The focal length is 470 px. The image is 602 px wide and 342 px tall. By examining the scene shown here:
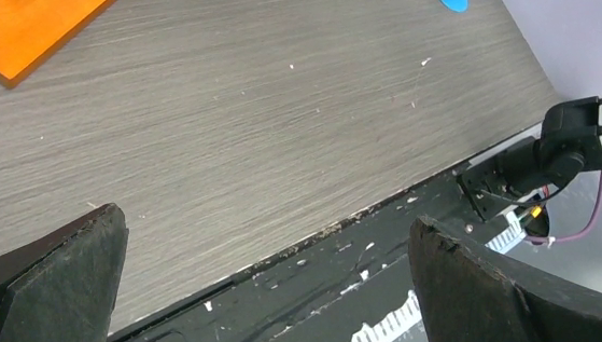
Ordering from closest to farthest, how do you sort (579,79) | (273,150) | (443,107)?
(273,150) → (443,107) → (579,79)

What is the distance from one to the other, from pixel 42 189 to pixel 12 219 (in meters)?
0.033

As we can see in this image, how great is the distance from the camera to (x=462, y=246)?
0.364 feet

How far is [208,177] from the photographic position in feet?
1.505

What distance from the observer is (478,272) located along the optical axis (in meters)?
0.100

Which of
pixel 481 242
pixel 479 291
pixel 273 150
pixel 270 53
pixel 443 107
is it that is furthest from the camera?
pixel 443 107

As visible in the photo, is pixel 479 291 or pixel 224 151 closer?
pixel 479 291

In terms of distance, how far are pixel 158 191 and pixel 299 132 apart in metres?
0.179

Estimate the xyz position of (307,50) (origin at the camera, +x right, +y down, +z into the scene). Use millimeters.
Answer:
(7, -151, 583)

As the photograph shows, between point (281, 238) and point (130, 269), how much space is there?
15.1 cm

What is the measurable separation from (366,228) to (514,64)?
1.522 ft

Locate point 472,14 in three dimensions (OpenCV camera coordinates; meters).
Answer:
(0.289, -0.264, 0.796)

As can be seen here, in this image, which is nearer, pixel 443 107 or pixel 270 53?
pixel 270 53

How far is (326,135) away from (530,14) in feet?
1.812

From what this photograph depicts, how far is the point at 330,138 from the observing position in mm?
552

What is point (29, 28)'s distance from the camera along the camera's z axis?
40.2 centimetres

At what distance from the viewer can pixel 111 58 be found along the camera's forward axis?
1.480 feet

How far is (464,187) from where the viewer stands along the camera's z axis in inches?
24.61

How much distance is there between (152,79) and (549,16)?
0.733m

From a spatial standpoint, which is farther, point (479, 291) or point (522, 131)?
point (522, 131)

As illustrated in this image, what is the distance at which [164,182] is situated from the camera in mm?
435

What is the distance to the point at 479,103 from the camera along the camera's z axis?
71.7 cm

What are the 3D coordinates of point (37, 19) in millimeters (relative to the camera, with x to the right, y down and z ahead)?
(-240, -137, 408)
